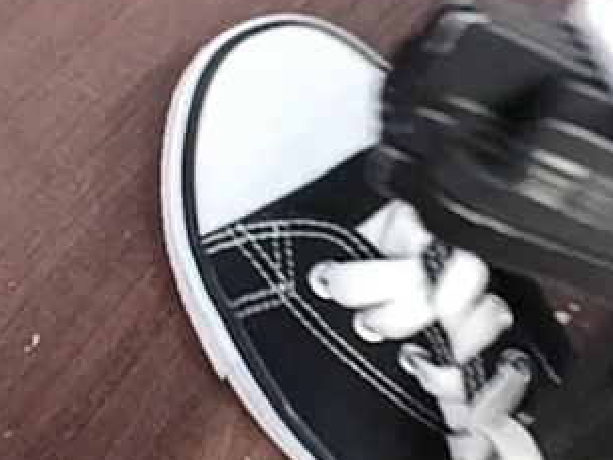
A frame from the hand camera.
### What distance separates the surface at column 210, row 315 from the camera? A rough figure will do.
Approximately 18 centimetres.

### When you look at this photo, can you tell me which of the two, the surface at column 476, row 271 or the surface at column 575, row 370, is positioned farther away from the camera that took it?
The surface at column 476, row 271.

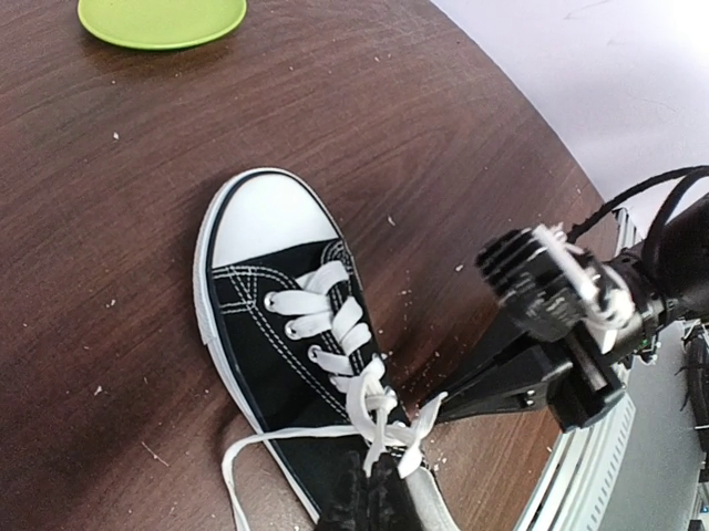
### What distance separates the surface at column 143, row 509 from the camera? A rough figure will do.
Approximately 14 centimetres.

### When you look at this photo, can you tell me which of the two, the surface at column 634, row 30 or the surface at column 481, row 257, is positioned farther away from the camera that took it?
The surface at column 634, row 30.

